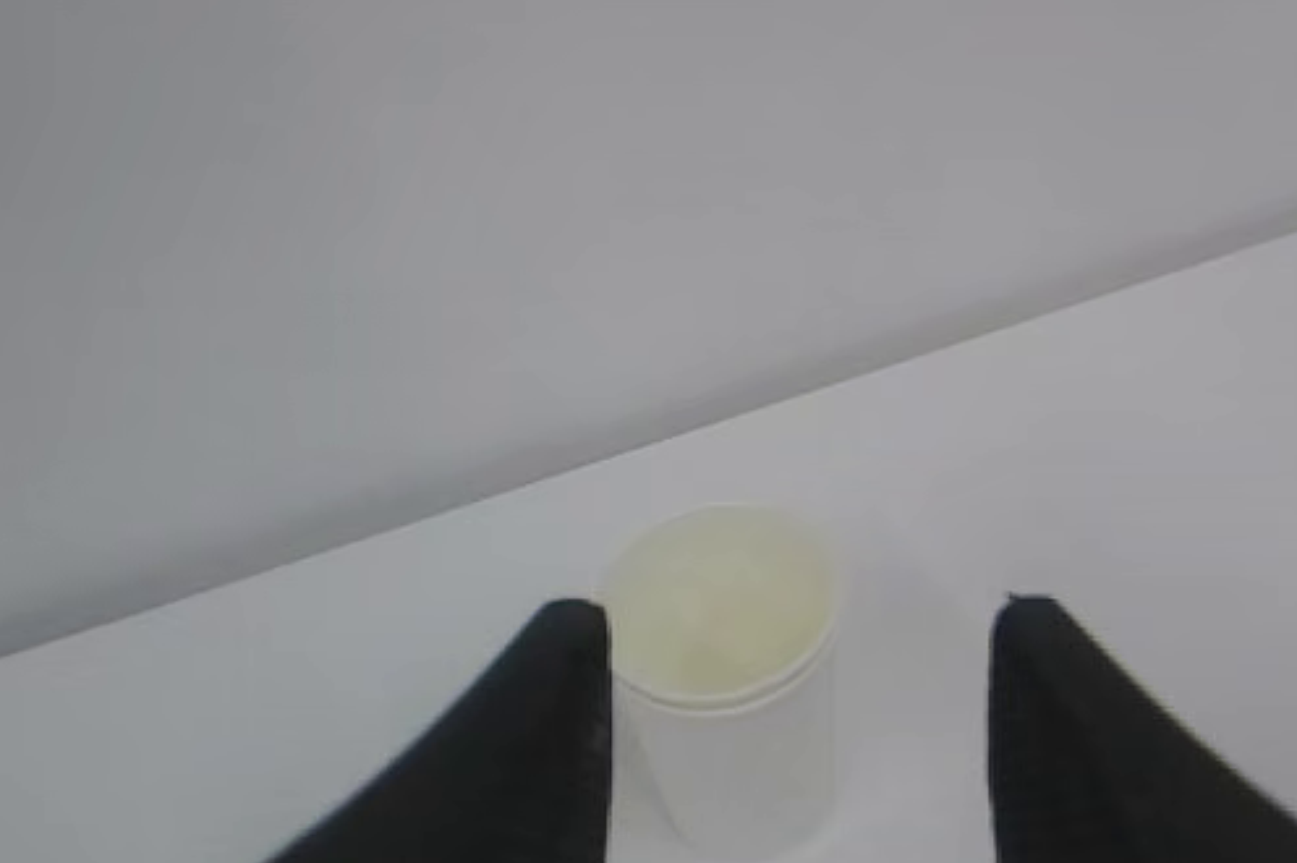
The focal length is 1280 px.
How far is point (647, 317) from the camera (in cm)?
53.3
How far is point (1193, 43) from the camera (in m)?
0.550
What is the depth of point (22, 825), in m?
0.423
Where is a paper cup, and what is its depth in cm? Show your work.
Location: (720, 600)
Edges: (720, 508), (720, 856)
Size in the image = 856 − 508 = 348 px
Physical size ≈ 10.1 cm
Distance = focal length × physical size / size in the image = 1280 × 10.1 / 348 = 37.1 cm
